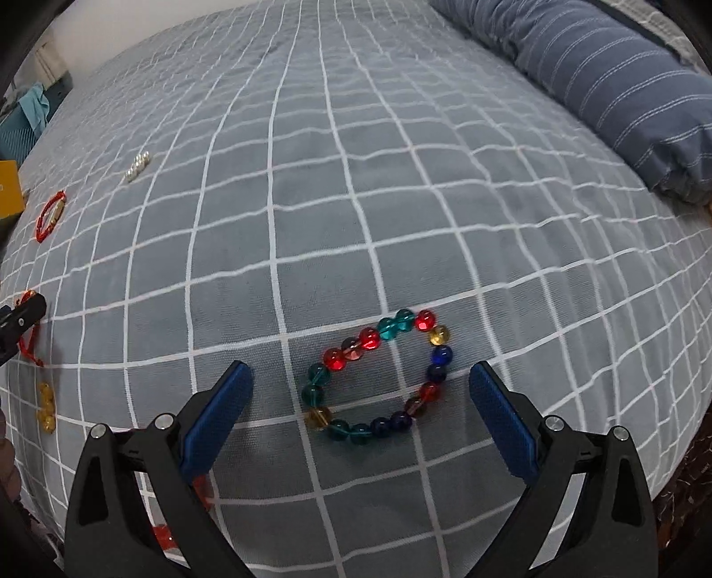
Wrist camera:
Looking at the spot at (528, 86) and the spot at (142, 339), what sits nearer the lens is the spot at (142, 339).
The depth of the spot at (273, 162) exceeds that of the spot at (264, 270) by 3 cm.
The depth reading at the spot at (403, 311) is 13 cm.
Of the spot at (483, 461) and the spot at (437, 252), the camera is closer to the spot at (483, 461).
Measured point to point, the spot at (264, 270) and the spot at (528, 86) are 49 cm apart.
